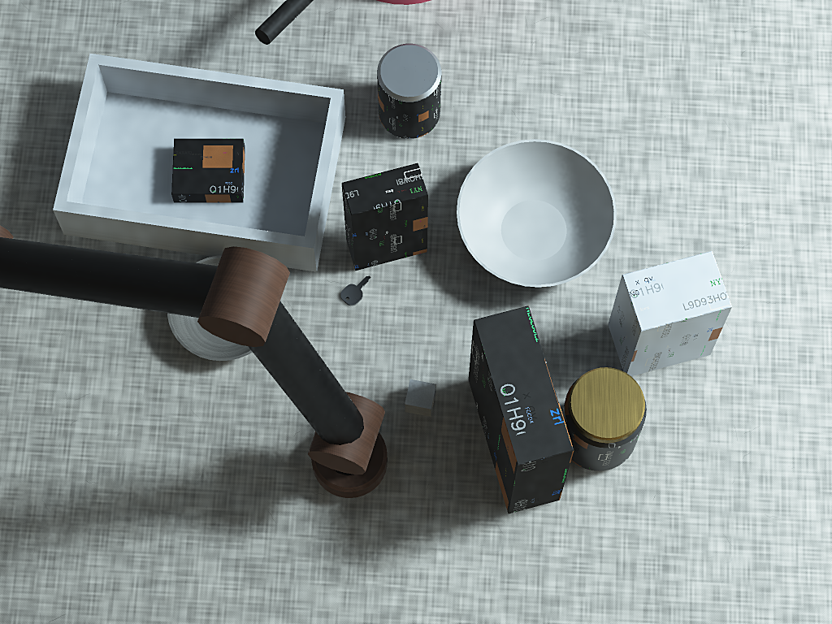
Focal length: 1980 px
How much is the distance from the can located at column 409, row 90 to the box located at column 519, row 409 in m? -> The distance from the can located at column 409, row 90 to the box located at column 519, row 409 is 0.44 meters.
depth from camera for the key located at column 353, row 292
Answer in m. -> The key located at column 353, row 292 is at a depth of 2.29 meters.
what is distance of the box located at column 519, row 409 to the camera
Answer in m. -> The box located at column 519, row 409 appears at a camera distance of 2.03 meters.
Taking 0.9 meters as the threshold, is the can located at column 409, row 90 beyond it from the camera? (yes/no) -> yes
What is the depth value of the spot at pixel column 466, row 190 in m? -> The camera is separated from the spot at pixel column 466, row 190 by 2.28 meters.
